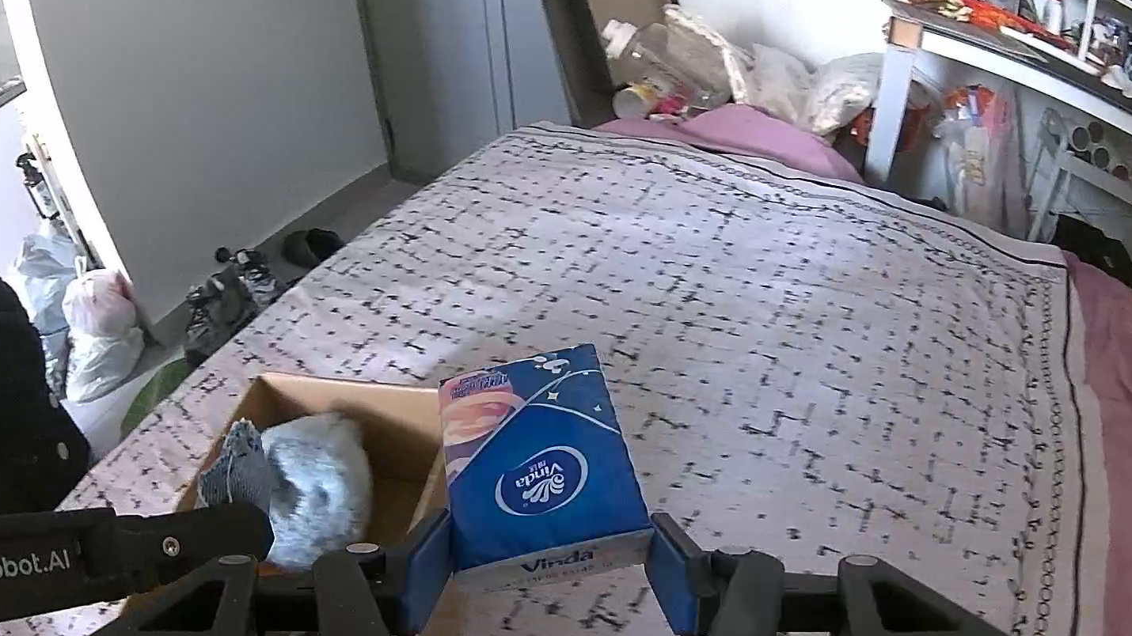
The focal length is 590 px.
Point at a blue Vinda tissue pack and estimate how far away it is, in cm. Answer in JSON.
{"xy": [539, 471], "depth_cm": 13.9}
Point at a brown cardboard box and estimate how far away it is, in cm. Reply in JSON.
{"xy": [398, 420], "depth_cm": 34.2}
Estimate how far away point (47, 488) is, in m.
0.826
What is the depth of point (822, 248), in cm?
53.8
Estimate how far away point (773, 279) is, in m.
0.511
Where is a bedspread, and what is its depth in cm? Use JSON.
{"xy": [838, 370], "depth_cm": 41.4}
